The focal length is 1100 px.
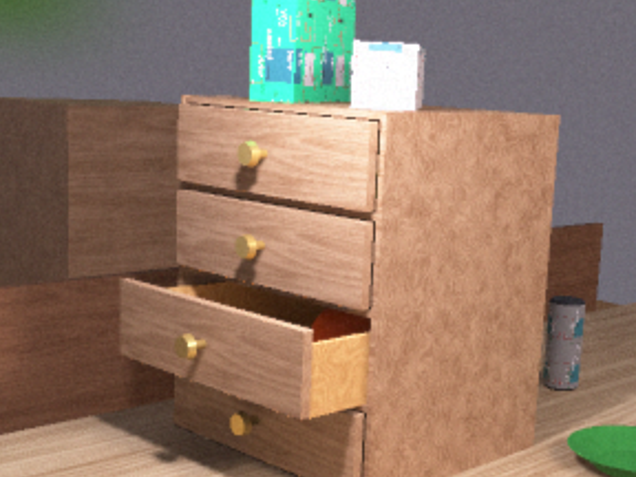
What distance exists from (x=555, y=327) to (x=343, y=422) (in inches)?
21.57

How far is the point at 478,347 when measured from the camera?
4.039 feet

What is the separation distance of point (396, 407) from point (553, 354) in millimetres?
508

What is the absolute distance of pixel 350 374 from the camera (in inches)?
43.69

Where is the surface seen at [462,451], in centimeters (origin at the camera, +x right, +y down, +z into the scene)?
(16.5, 24.3, 123.9)

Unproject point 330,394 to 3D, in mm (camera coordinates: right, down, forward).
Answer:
(12, 155, 1094)

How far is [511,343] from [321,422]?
261 mm

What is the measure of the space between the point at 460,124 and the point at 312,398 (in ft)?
1.07

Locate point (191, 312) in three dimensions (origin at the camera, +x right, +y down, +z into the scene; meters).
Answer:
(-0.135, 0.079, 1.182)

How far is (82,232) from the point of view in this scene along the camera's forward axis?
2812 millimetres

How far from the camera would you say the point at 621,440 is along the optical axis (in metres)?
1.34

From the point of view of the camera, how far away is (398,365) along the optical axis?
1.14m

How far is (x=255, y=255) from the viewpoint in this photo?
1188 millimetres

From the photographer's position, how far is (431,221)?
1.15 meters

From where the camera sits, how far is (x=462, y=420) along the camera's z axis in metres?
1.23

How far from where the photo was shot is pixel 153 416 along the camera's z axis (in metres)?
1.41

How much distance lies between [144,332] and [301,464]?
23.3 centimetres
